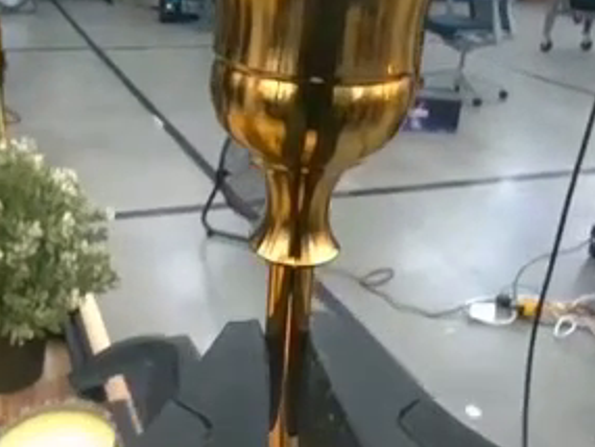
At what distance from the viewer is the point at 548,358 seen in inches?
87.85

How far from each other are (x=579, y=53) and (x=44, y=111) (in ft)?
16.334

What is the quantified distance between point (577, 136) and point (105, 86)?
3132mm

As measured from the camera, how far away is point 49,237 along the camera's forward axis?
492 mm

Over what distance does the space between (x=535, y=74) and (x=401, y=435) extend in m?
6.310

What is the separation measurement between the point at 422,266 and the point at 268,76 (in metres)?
2.670

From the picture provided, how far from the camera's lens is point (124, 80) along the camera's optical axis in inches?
194.44

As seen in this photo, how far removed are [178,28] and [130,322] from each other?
196.86 inches

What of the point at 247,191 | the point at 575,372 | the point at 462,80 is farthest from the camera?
the point at 462,80

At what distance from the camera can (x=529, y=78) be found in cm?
577.9

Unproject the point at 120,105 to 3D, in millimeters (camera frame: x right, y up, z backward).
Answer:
(-1172, 776, -4342)

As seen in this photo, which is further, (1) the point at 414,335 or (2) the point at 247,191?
(2) the point at 247,191

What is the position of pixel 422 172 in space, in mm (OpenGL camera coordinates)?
(638, 267, -3652)

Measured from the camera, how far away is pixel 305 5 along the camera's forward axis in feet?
0.273

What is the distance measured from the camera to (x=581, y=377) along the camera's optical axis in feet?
7.082

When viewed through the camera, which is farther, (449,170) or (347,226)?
(449,170)

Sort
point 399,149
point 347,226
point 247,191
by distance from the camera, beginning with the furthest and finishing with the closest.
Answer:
point 399,149 > point 347,226 > point 247,191

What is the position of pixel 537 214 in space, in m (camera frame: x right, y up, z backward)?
(1.089, 0.043, -3.281)

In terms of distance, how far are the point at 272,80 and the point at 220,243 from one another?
8.706 ft

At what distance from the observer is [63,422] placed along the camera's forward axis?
0.321m

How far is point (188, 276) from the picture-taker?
2.454m

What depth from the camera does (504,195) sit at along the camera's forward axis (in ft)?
11.347

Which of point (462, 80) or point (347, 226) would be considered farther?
point (462, 80)
